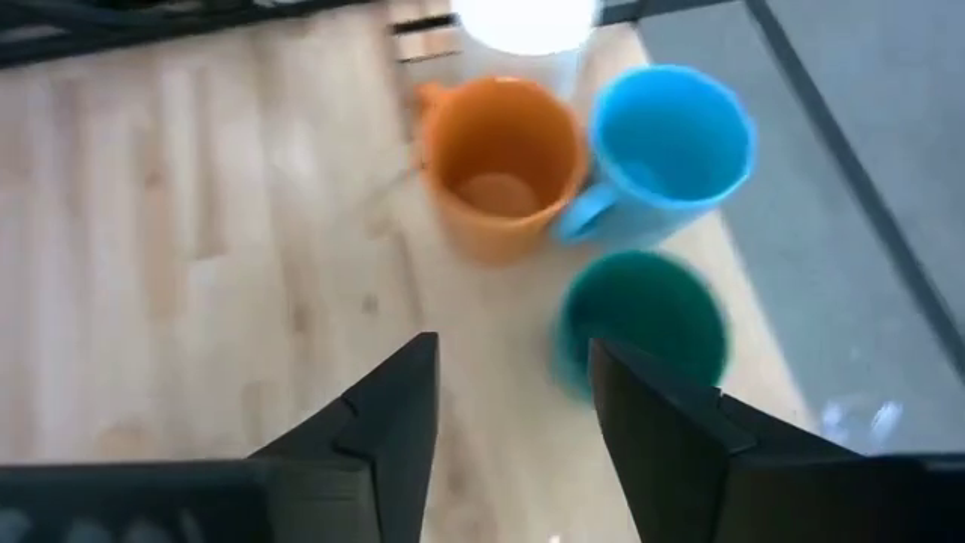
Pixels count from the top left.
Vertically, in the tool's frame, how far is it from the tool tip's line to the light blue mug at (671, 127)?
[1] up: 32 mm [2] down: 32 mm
[1]
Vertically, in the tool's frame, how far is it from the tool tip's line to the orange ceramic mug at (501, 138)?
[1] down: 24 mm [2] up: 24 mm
[2]
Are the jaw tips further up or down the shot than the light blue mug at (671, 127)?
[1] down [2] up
[1]
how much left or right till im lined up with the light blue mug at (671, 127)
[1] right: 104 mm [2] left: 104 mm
[1]
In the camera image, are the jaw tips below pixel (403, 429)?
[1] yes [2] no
[2]
